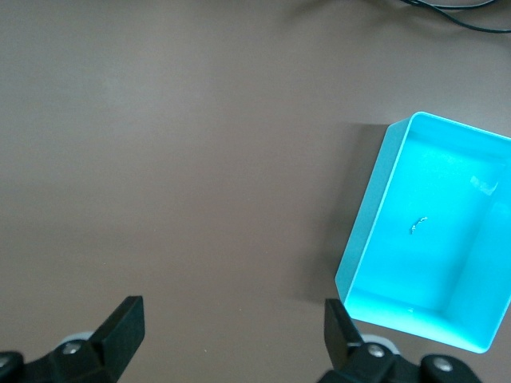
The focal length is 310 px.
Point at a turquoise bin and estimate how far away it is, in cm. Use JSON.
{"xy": [425, 270], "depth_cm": 56.6}
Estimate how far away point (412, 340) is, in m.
0.59
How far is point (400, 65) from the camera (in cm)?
51.6
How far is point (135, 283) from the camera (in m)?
0.58
